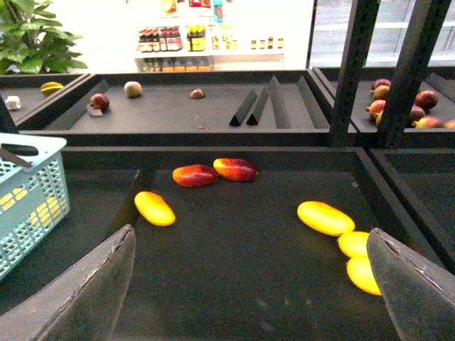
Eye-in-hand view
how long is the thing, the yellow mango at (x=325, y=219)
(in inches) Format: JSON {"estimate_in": 4.6}
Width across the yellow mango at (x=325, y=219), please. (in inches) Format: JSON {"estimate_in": 2.5}
